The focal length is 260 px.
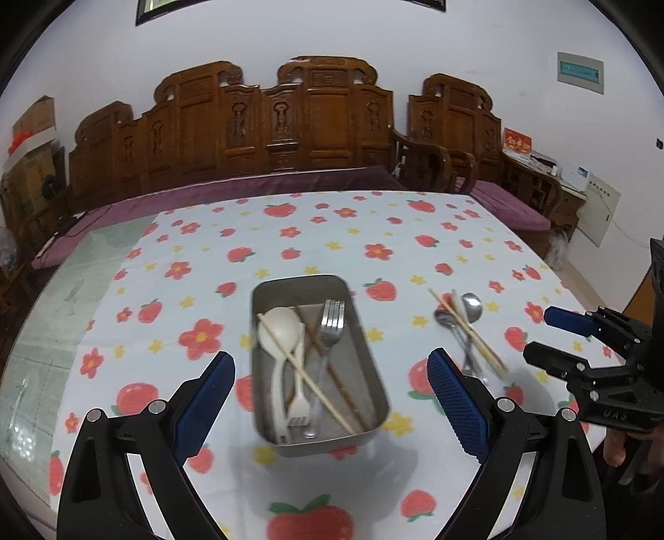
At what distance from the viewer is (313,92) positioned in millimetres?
1046

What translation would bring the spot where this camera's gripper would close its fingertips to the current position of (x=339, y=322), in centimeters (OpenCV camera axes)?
(1.1, 1.7, 20.4)

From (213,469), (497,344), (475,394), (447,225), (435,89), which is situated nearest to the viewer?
(475,394)

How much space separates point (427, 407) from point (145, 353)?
14.96 inches

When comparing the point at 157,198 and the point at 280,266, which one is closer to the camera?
the point at 280,266

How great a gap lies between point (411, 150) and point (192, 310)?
3.536 ft

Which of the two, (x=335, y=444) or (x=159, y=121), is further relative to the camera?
(x=159, y=121)

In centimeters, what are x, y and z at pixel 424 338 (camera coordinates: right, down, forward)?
(12.7, 7.7, 32.8)

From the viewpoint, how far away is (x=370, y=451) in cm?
21.7

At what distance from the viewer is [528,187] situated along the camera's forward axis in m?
1.097

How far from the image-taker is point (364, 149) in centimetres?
121.7

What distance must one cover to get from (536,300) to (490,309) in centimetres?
13.9

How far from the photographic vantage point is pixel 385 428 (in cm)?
23.6

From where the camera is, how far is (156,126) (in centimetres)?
96.0

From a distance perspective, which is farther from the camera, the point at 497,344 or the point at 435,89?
the point at 435,89

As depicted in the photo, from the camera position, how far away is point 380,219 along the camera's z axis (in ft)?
1.903

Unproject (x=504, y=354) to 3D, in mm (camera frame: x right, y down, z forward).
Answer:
(252, 105, 300)

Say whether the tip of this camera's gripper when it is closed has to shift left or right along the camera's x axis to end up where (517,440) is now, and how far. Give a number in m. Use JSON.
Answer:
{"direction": "right", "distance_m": 0.054}

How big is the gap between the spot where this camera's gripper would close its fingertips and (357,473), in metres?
0.169

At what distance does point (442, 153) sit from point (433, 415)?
0.847 metres

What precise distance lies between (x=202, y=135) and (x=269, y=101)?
390 millimetres

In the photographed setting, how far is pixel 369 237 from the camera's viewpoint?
515mm

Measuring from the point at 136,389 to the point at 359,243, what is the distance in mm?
460

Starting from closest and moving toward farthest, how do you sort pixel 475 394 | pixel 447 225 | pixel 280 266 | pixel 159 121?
pixel 475 394 → pixel 280 266 → pixel 447 225 → pixel 159 121

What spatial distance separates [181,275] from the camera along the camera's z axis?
16.29 inches

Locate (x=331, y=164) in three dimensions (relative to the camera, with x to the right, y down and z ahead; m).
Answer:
(0.001, -0.614, 1.231)

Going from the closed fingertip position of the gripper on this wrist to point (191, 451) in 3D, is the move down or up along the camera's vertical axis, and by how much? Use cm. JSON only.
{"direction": "down", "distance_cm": 2.2}
